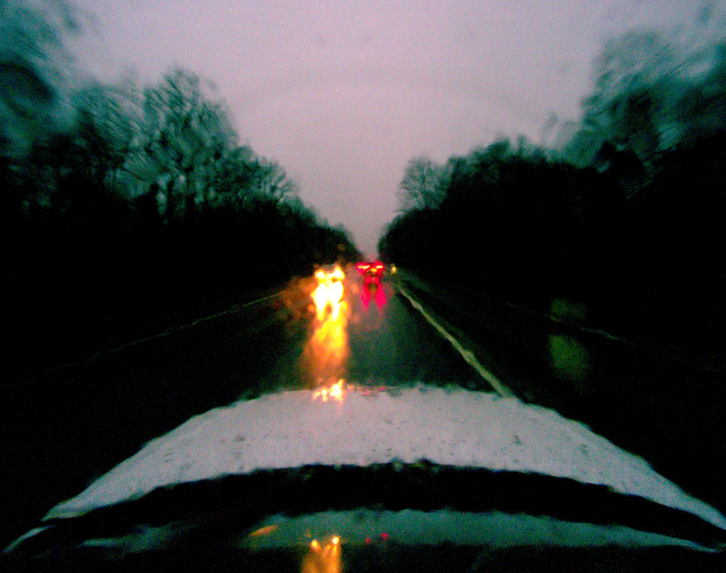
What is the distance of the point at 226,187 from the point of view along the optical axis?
24482 millimetres

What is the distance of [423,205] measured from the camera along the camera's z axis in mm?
47026

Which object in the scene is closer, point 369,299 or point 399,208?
point 369,299

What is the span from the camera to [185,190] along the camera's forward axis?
25.1 meters

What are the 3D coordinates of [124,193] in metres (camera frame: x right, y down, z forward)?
(-9.67, -3.72, 13.59)

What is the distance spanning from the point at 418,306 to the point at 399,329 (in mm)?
3744

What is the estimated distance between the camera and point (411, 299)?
13106 millimetres

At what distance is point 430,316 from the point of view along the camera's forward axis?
8992 mm

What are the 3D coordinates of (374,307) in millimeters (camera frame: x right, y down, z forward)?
(883, 1567, 25705)

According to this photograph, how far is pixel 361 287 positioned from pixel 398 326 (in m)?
17.8

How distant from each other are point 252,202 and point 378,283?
11.3 metres

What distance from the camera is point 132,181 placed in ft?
43.2

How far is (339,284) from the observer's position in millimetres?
28495

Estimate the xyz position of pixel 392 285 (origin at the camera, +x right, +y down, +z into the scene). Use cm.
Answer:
(222, -7, 2546)

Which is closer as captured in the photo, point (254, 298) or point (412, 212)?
point (254, 298)

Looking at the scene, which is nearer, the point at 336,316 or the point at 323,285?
the point at 336,316

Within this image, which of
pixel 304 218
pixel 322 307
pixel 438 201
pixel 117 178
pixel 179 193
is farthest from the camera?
pixel 304 218

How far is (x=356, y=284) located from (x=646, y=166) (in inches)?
724

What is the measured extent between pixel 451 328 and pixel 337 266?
69.1ft

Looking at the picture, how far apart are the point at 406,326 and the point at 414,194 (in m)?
40.5

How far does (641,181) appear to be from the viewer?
11.5m

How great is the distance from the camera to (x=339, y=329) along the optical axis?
7780 mm

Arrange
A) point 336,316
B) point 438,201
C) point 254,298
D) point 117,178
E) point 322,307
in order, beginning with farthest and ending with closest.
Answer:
point 438,201 > point 254,298 > point 117,178 > point 322,307 > point 336,316
